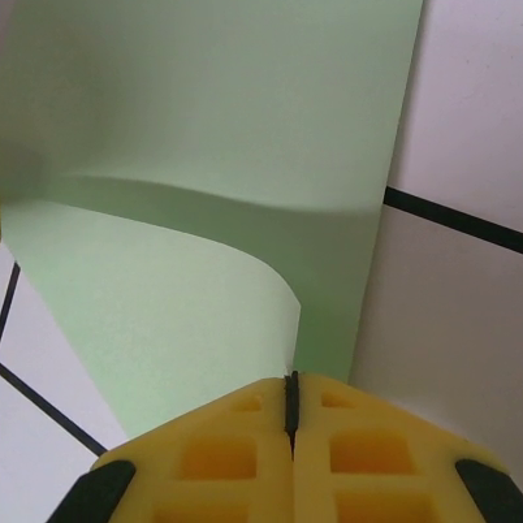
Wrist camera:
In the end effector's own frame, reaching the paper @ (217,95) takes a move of 0.019 meters to the left, 0.041 meters up and 0.067 meters forward.
